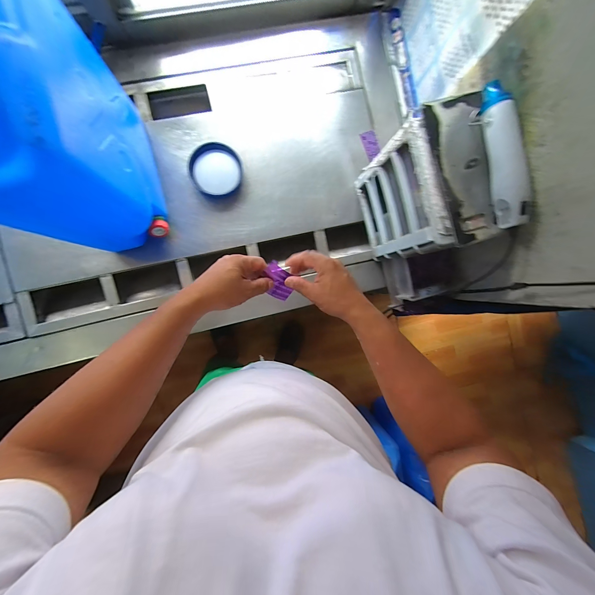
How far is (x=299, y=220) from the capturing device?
65.7 centimetres

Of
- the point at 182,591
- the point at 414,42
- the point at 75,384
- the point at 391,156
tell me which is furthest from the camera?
the point at 414,42

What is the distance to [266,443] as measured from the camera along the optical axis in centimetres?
24.6

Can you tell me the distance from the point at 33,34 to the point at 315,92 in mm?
538

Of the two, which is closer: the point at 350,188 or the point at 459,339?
the point at 350,188

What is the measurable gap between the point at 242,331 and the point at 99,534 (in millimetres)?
1030

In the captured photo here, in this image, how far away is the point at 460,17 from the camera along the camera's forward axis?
486 mm

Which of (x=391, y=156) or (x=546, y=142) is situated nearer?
(x=546, y=142)

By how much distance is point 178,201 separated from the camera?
63.1cm

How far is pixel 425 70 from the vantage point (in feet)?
1.99

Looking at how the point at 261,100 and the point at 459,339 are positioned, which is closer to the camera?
the point at 261,100

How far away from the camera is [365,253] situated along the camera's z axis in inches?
26.89

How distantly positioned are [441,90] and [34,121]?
0.70 metres

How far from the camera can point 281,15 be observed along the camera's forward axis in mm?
640

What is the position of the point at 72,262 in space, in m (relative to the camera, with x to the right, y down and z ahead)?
(-0.509, -0.078, 0.599)

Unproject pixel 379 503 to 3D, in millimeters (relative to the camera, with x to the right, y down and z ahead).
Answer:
(60, 150, 194)

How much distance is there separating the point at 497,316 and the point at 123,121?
61.39 inches

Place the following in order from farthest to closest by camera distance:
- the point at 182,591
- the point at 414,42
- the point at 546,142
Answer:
the point at 414,42
the point at 546,142
the point at 182,591

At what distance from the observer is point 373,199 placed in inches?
23.96

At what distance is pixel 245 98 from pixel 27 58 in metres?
0.45

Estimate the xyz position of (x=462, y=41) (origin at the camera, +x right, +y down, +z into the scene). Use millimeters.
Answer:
(308, -476, 495)

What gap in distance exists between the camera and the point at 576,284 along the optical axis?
15.71 inches

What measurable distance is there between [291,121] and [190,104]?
0.24 metres
